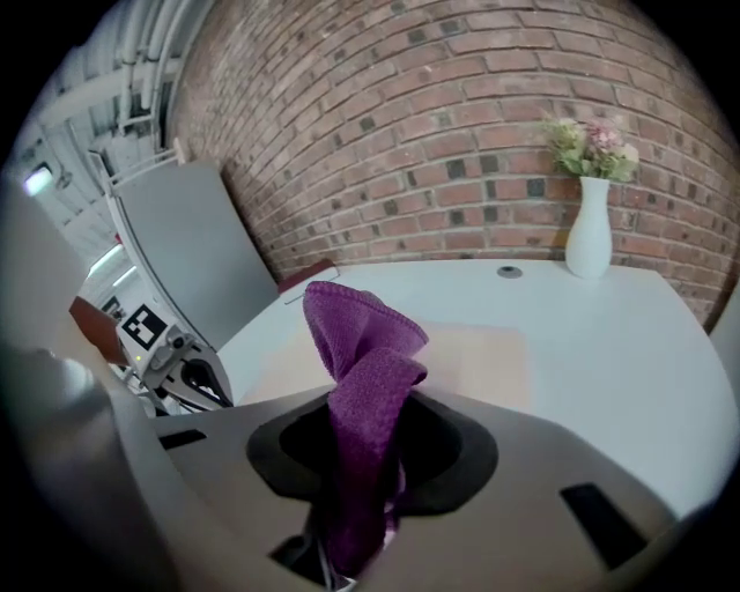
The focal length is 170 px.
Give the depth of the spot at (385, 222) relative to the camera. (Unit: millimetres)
515 mm
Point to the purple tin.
not visible
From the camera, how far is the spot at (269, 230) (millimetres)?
817 mm
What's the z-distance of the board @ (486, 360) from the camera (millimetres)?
214 mm
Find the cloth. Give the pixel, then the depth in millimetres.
(361, 383), 74 mm
